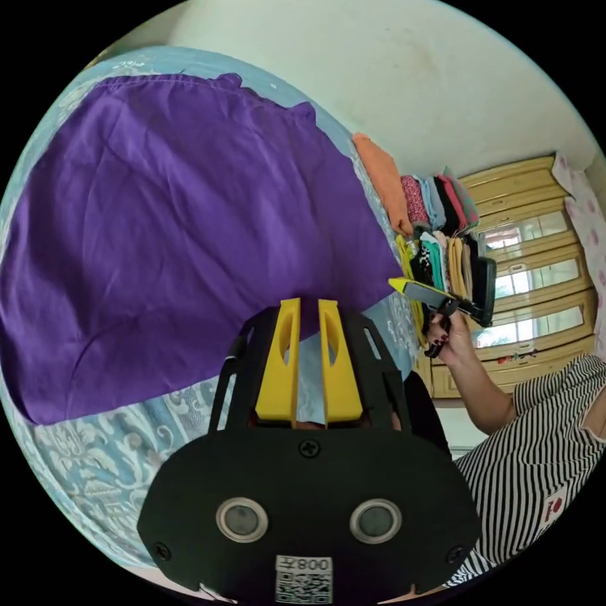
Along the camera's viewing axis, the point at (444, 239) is 23.5in out.
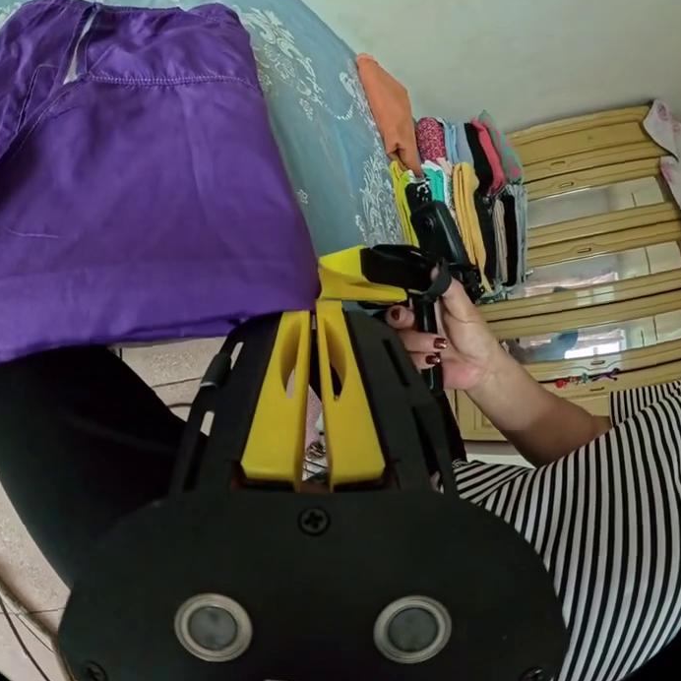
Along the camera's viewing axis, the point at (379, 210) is 22.7in out.
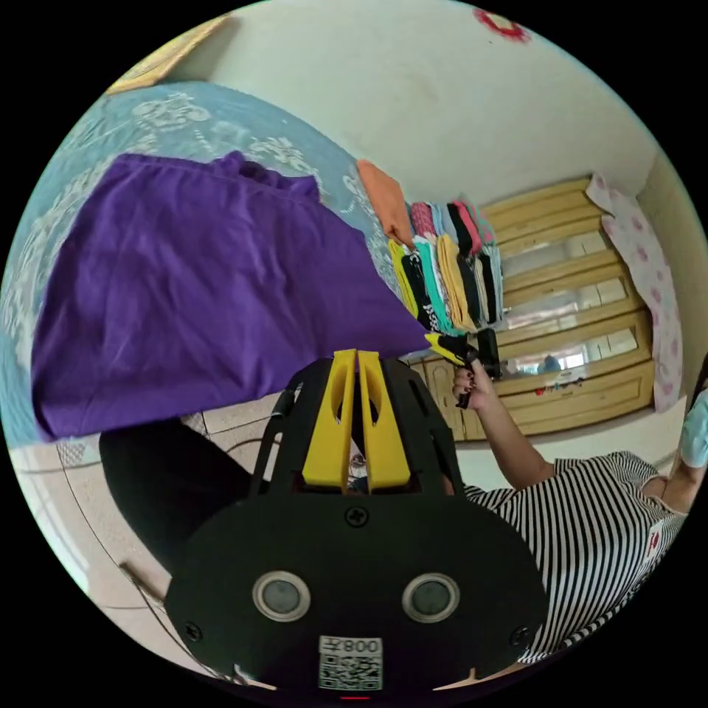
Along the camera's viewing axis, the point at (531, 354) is 48.5in out.
